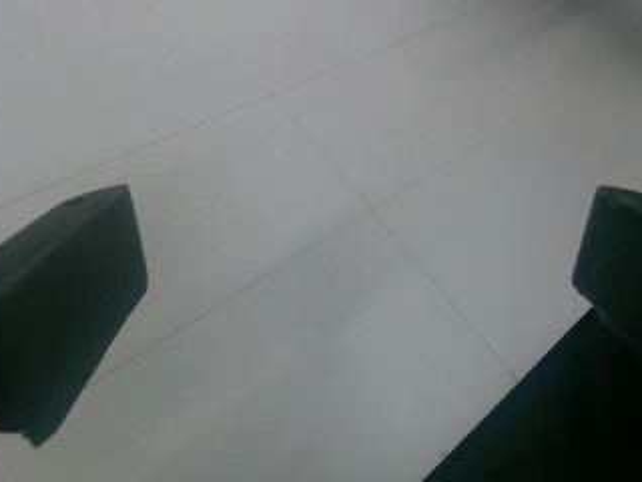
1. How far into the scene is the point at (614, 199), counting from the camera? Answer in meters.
0.070 m, roughly.
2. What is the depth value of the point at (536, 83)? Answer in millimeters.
It's 299 mm away.
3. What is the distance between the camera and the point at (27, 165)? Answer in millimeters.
Depth: 210 mm.
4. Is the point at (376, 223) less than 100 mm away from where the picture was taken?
no
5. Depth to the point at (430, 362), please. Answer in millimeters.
196 mm or so.
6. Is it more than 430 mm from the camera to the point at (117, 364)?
no
